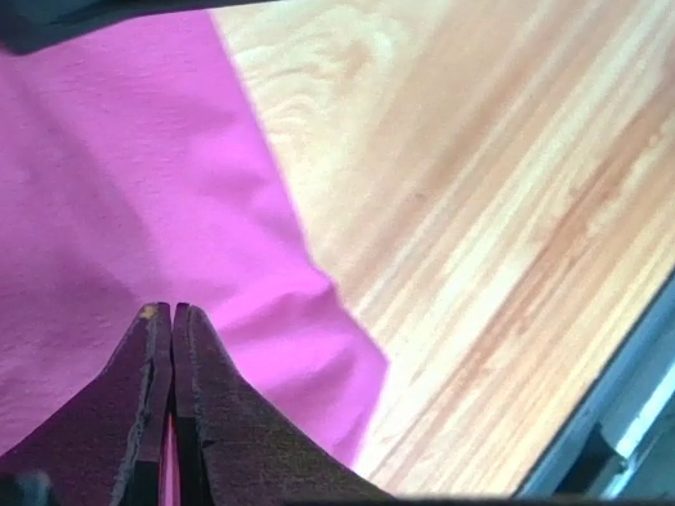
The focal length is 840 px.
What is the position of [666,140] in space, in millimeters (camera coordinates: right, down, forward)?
(108, -38, 306)

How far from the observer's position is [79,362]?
16.4 cm

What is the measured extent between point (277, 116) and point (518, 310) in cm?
12.1

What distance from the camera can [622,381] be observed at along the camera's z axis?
340 mm

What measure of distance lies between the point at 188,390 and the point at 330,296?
0.368ft

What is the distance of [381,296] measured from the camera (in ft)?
0.756

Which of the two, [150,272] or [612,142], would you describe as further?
[612,142]

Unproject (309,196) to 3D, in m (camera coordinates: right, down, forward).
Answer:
(-0.007, -0.014, 0.203)

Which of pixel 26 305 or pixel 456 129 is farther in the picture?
pixel 456 129

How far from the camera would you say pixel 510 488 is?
303 millimetres

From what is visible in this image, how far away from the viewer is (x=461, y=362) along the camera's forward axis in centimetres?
26.4

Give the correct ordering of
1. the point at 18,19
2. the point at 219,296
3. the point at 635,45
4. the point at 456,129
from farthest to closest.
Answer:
the point at 635,45
the point at 456,129
the point at 219,296
the point at 18,19

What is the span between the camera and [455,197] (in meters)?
0.240

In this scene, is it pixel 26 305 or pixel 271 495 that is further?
pixel 26 305

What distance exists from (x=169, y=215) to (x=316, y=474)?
0.338ft

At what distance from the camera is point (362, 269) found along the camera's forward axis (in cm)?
22.3

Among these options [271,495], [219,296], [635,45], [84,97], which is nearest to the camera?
[271,495]

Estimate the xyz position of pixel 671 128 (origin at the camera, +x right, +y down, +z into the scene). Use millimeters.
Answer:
(110, -43, 306)

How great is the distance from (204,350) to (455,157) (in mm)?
132

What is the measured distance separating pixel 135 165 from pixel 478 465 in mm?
171

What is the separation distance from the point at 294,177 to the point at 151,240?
41 mm

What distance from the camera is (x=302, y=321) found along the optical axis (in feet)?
0.674

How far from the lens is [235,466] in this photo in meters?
0.080
